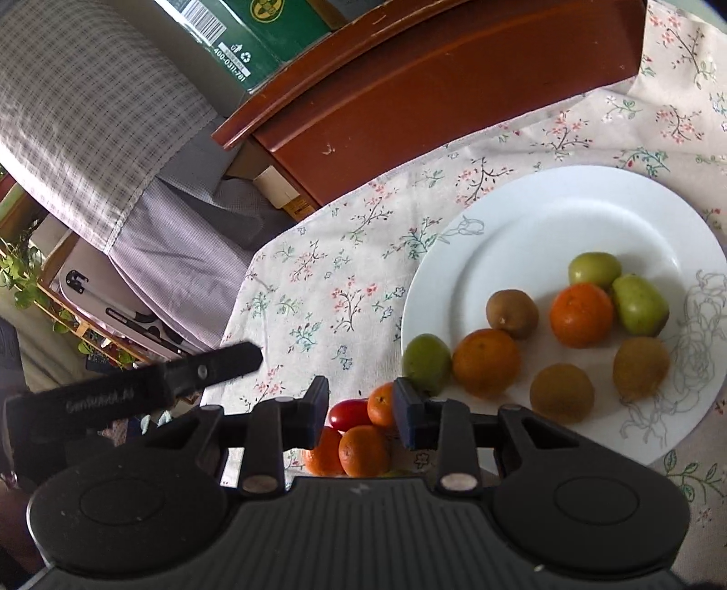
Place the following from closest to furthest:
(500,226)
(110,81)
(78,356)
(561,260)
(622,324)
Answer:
1. (622,324)
2. (561,260)
3. (500,226)
4. (110,81)
5. (78,356)

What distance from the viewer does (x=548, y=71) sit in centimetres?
21.4

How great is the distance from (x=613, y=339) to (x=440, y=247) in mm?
135

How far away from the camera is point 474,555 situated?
38mm

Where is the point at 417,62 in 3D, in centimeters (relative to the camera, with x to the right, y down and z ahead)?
(5.1, -21.2, 23.7)

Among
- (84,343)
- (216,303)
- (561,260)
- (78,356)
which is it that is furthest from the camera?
(78,356)

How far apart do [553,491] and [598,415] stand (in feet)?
0.333

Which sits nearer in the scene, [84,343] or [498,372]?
[498,372]

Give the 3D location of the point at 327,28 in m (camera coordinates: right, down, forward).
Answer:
(-0.026, -0.231, 0.211)

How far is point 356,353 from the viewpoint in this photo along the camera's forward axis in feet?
0.814

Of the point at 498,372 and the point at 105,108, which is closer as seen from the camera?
the point at 498,372

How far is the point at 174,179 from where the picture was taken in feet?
1.567

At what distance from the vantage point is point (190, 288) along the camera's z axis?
60.1 cm

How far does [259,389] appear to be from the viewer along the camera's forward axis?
0.297 meters

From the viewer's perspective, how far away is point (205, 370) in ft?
0.521

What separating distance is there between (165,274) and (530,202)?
61.2 centimetres

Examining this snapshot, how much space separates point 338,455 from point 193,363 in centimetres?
9.3

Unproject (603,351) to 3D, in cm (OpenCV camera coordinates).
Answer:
(11.9, 2.2, 13.3)

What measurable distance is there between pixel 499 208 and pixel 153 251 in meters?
0.575

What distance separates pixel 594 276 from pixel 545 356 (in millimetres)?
49

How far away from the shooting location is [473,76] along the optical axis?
0.783 feet

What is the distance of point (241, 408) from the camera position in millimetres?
296

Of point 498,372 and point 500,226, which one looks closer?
point 498,372
